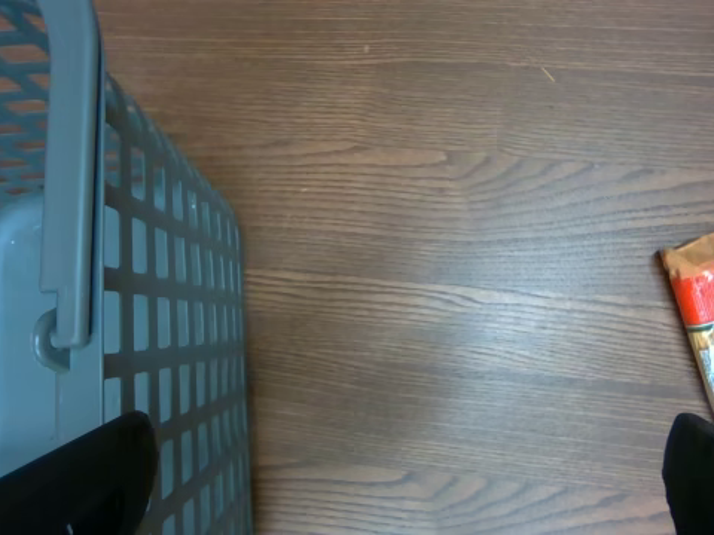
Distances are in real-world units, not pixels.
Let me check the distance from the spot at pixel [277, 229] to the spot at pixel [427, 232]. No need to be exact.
5 in.

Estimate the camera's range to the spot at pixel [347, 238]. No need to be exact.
17 in.

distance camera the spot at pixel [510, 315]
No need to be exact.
16 in.

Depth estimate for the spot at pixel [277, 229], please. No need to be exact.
18 in.

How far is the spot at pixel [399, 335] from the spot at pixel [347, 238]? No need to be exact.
4 in.

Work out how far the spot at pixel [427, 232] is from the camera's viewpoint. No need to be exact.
17 in.

